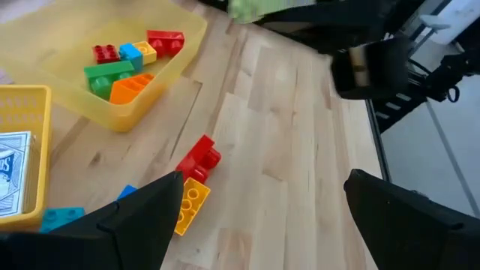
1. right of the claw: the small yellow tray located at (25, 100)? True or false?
false
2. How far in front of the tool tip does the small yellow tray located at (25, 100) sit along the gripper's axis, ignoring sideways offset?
171 mm more.
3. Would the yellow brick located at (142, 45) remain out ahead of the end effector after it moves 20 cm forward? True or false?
true
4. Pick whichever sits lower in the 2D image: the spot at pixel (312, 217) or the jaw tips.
The spot at pixel (312, 217) is lower in the 2D image.
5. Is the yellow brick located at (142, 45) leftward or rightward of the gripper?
It's left for the yellow brick located at (142, 45).
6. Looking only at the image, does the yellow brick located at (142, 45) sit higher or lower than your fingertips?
In the image, the yellow brick located at (142, 45) appears higher than the fingertips.
